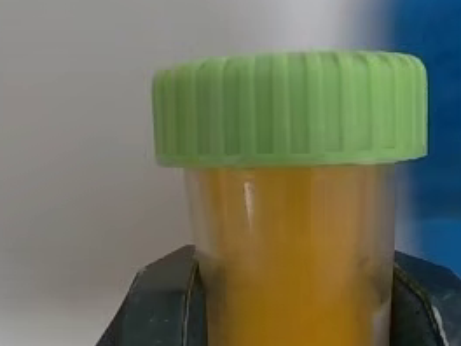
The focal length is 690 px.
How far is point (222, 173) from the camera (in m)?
0.080
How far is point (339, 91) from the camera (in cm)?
7.3
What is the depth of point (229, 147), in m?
0.075
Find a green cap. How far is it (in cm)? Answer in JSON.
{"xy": [283, 109], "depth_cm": 7.3}
